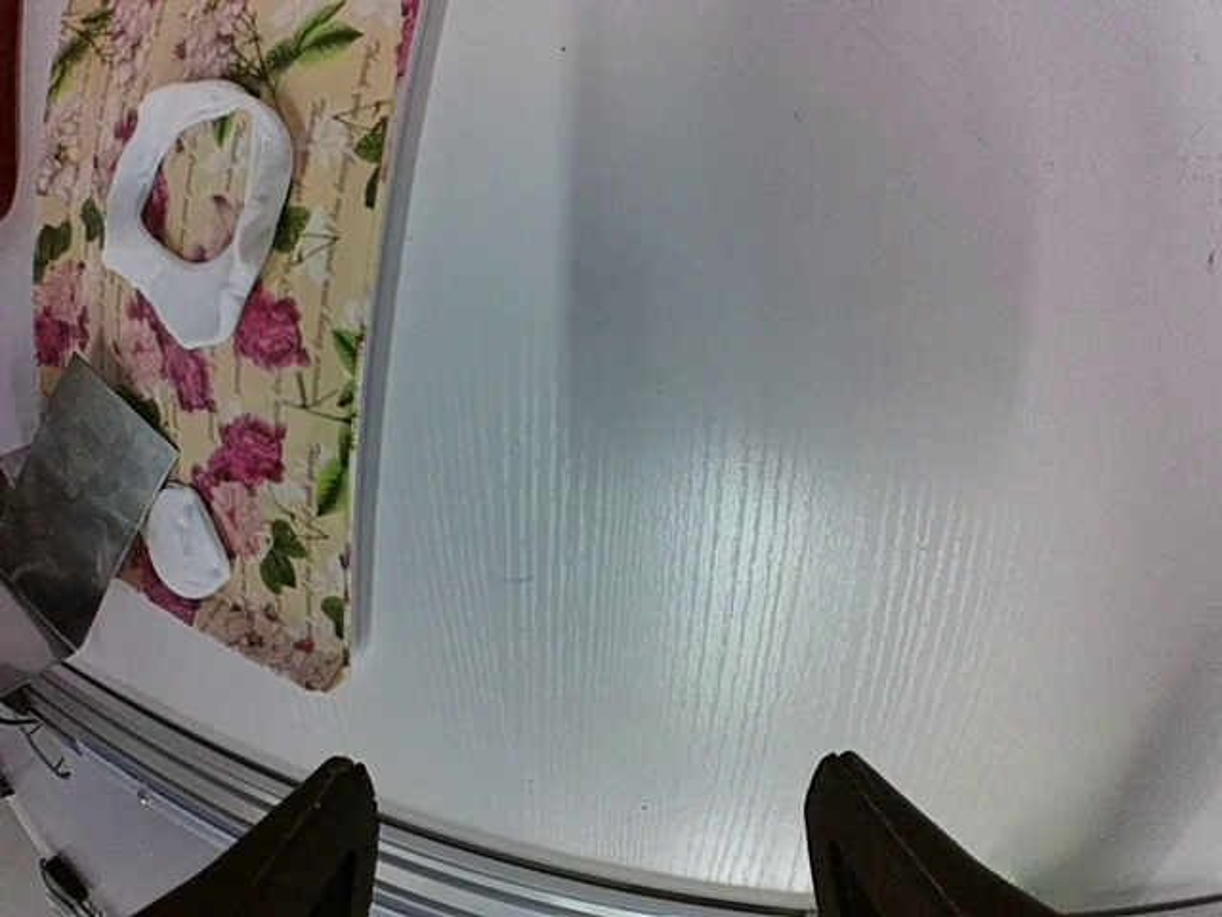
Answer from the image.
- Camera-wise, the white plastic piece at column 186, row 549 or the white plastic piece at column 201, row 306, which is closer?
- The white plastic piece at column 201, row 306
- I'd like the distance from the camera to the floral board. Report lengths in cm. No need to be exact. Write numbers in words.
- Twenty-two centimetres
